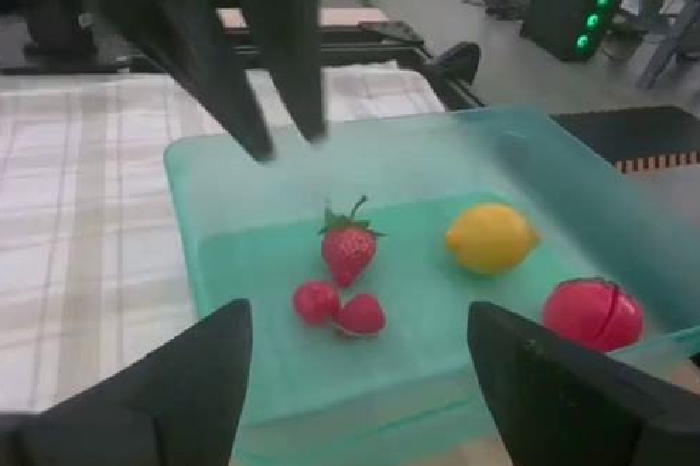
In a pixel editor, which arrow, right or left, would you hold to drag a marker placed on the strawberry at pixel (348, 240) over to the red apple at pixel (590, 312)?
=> right
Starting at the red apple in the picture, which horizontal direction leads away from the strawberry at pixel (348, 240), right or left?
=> right
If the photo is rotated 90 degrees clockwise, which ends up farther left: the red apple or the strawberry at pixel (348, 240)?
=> the red apple
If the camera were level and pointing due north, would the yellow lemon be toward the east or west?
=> east
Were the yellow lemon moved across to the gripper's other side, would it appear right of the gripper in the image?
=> no
